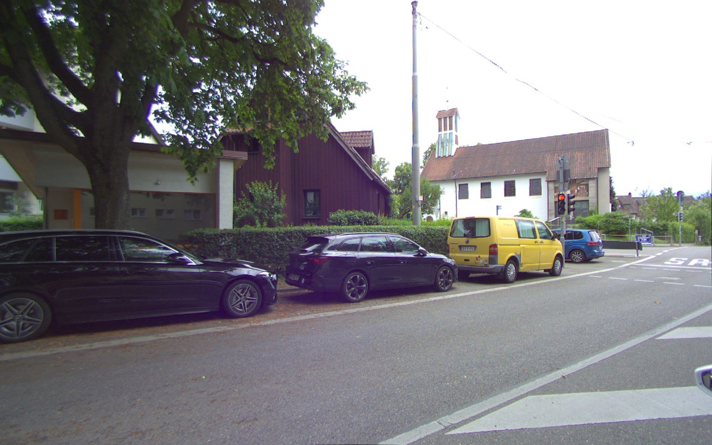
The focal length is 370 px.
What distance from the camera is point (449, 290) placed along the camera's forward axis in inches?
353

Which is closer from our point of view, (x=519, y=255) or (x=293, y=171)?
(x=519, y=255)

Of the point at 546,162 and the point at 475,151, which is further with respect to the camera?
the point at 475,151

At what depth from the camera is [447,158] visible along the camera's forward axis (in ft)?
194

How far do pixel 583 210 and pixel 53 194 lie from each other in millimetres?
50701

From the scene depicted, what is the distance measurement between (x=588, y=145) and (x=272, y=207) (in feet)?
159

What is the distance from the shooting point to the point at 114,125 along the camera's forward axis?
768 centimetres

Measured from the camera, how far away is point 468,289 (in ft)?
30.1

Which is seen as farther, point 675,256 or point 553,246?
point 675,256

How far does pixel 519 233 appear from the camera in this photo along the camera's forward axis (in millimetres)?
11585

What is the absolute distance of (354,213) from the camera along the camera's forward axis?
16.6m

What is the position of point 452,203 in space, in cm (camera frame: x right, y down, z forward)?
(1423, -318, 5538)

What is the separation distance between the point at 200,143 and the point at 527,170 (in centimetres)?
4869

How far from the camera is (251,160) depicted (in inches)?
676

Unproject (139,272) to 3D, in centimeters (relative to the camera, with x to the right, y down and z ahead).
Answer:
(-325, 67, 543)

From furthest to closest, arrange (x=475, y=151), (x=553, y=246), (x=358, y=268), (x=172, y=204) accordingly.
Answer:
(x=475, y=151) > (x=172, y=204) > (x=553, y=246) > (x=358, y=268)

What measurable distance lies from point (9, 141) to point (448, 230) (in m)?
13.2

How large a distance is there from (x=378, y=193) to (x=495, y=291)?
13.2 metres

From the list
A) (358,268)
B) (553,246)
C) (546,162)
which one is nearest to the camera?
(358,268)

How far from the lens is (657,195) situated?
6639cm

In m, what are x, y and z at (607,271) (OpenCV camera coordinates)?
(8.78, 1.58, 12.91)

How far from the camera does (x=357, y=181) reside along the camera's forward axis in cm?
1764

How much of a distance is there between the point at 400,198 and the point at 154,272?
18.6 meters
